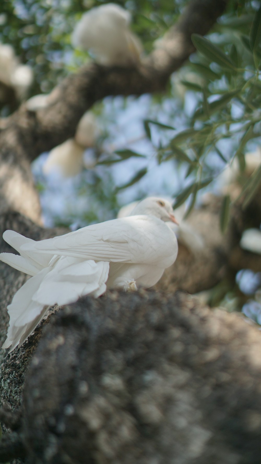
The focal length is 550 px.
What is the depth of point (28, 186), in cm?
79.5
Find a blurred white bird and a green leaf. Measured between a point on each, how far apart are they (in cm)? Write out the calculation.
Blurred white bird: at (176, 228), depth ≈ 78.0 cm
Green leaf: at (122, 158), depth ≈ 83.4 cm
Gap across the image ≈ 13.2 cm
Depth gap = 83.4 − 78.0 = 5.4 cm
Straight-line distance = √(gap across the image² + depth gap²) = √(13.2² + 5.4²) = 14.3 cm
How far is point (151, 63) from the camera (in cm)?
103.3
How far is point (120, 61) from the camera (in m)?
0.987
